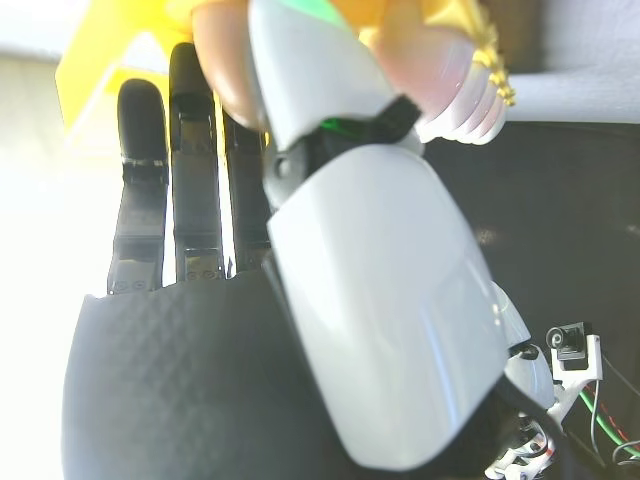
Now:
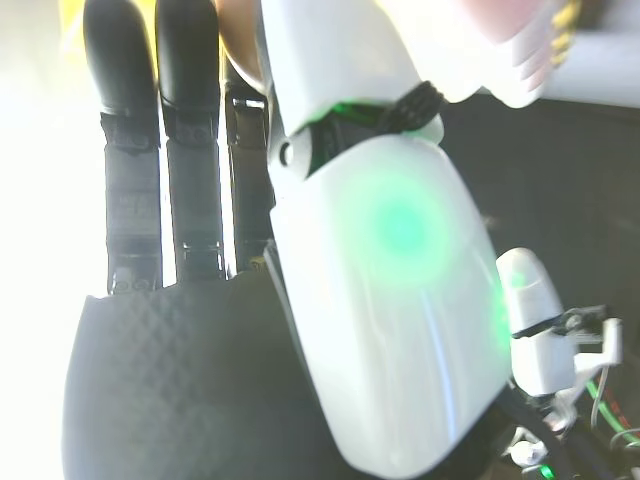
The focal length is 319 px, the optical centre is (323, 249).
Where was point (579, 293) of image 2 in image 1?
[574, 303]
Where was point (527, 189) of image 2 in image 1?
[510, 207]
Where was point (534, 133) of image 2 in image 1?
[510, 154]
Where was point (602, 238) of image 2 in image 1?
[589, 248]
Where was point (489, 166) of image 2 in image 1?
[471, 188]
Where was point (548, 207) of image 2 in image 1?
[533, 222]
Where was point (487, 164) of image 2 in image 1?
[469, 186]
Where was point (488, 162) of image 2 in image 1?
[470, 184]
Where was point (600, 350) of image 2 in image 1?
[585, 366]
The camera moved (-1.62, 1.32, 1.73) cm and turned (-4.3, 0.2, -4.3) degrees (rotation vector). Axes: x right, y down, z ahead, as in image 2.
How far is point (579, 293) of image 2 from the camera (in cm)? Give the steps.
Same point in image 1: (574, 303)
Lens distortion: too large to triangulate
Depth by eye: about 64.6 cm
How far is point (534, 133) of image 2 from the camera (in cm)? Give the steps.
Same point in image 1: (510, 154)
Lens distortion: too large to triangulate
Depth by eye: about 56.4 cm
